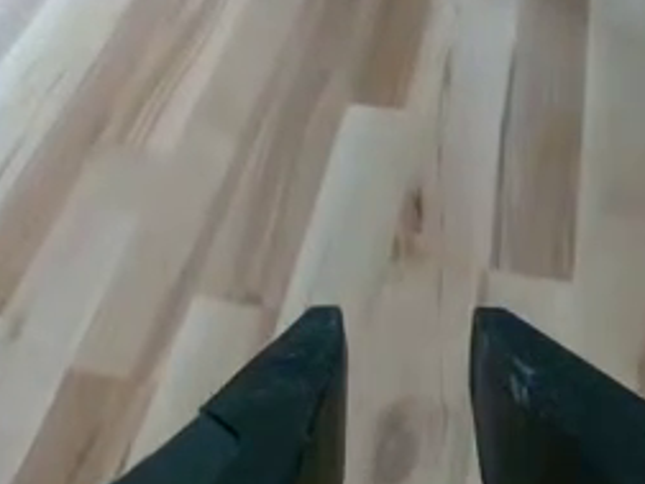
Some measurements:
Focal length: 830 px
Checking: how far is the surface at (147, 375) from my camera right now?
38.0 cm
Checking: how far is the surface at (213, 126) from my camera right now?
47.5 cm
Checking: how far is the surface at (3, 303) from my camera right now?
40.9 cm
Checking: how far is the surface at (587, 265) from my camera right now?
40.1 cm
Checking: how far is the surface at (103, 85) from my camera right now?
50.2 cm
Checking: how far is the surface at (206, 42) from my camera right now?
52.3 cm
